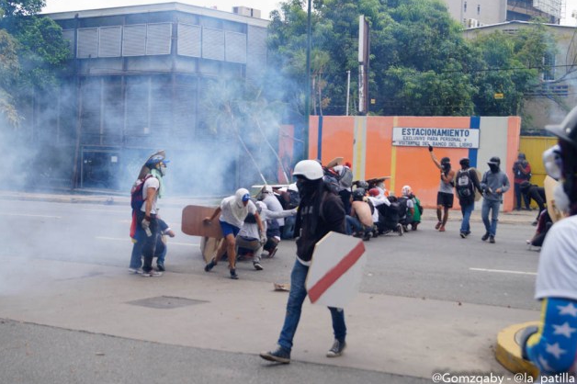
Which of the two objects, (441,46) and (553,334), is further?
(441,46)

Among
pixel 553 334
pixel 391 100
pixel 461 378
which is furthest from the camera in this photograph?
pixel 391 100

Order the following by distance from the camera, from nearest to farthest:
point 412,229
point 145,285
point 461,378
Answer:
point 461,378
point 145,285
point 412,229

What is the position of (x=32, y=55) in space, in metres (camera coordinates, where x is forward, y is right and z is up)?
(19.20, -6.98, 3.72)

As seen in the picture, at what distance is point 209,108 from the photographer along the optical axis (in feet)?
89.6

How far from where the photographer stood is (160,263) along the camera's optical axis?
35.7 ft

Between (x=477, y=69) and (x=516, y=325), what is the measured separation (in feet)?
92.3

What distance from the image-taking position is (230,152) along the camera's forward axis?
27316 millimetres

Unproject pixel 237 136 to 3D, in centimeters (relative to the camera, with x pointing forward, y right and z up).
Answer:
(2724, -197, 215)

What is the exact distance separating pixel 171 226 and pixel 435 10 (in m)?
20.4

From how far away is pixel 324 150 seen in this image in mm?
26479

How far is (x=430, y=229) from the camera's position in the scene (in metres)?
17.1

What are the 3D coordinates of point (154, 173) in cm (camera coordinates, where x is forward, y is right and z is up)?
(1063, -202, 28)

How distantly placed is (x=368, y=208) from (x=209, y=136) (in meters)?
15.6

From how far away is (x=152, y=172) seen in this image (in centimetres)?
1061

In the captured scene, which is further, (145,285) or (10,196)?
(10,196)

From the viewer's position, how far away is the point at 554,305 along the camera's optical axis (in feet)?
6.85

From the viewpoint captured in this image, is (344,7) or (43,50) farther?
(344,7)

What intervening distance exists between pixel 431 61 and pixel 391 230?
18.1m

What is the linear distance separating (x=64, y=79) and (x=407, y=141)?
1163 cm

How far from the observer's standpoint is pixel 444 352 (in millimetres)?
6408

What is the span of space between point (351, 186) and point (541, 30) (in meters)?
30.8

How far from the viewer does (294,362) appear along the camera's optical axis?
612 centimetres
